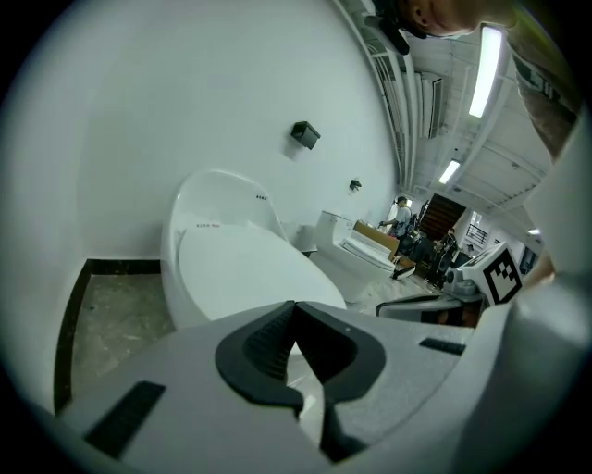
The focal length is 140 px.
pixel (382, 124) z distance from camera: 67.0 inches
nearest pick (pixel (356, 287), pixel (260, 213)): pixel (260, 213)
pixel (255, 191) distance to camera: 21.1 inches
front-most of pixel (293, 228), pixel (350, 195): pixel (293, 228)
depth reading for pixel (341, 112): 40.5 inches
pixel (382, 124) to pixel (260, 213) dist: 102.1 inches
